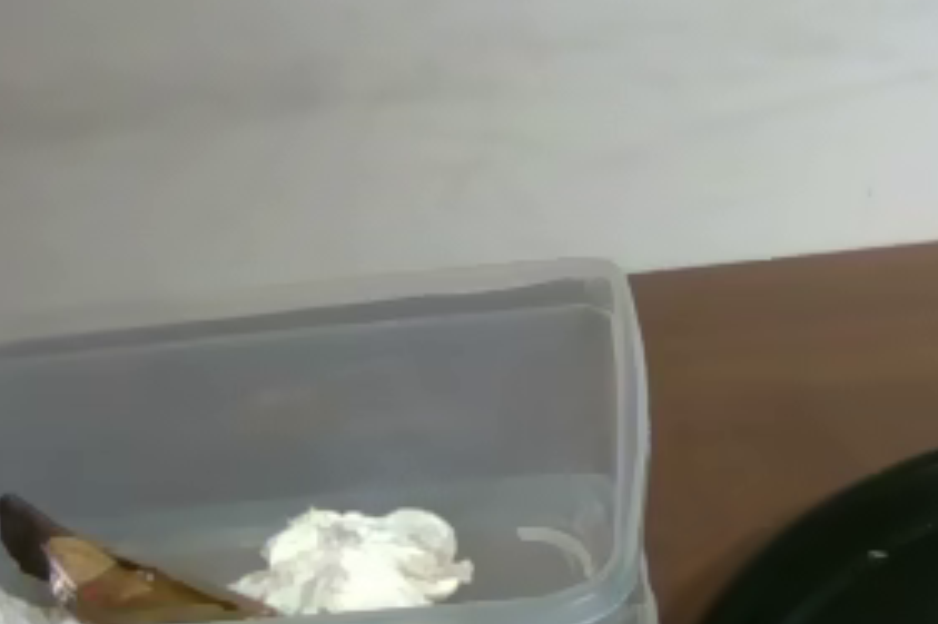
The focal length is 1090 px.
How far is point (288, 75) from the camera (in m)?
0.576
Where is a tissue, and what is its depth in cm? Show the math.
Position in the image: (352, 558)
Edges: (268, 560), (472, 560)
Apparent size = 472 - 268 = 204 px
Physical size ≈ 7.2 cm
Depth = focal length * physical size / apparent size = 1090 * 7.2 / 204 = 38.5 cm
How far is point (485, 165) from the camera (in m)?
0.600
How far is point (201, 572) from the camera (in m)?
0.406
